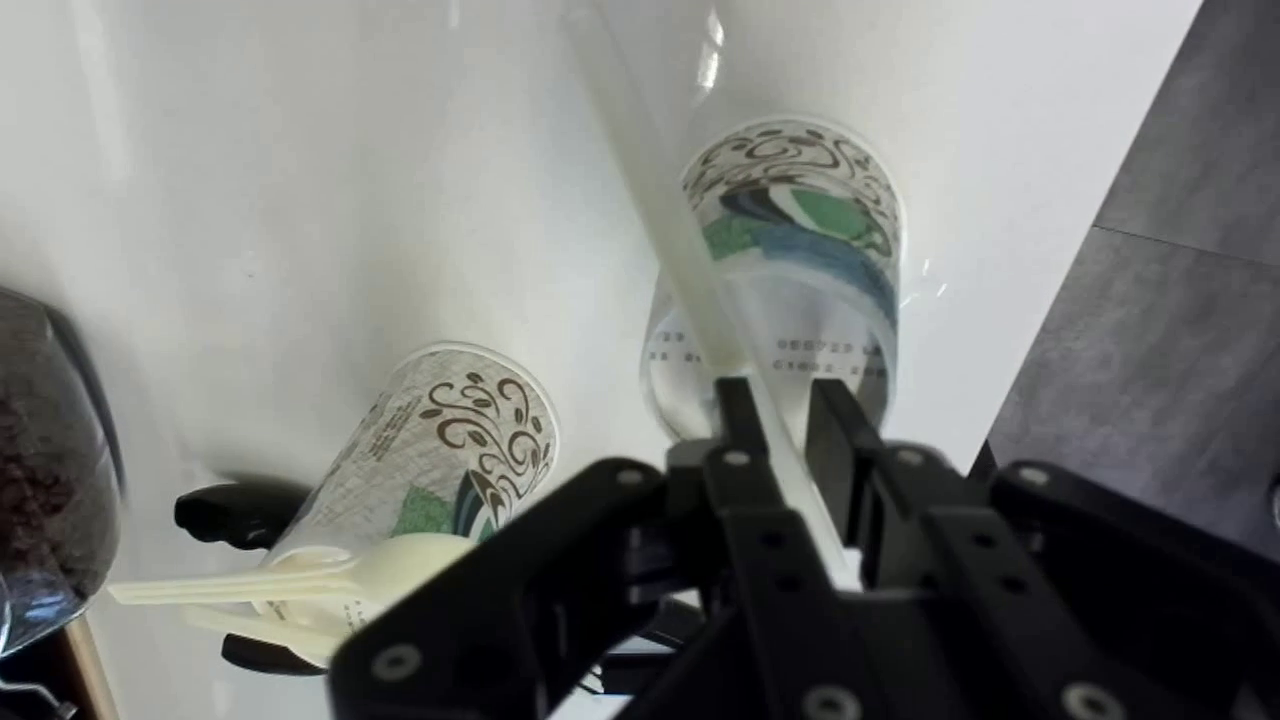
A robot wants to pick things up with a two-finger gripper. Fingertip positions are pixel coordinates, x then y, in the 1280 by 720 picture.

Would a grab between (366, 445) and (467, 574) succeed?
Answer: Yes

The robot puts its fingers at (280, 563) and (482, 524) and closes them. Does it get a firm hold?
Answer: No

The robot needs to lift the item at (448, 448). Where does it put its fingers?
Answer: [[303, 468], [371, 624]]

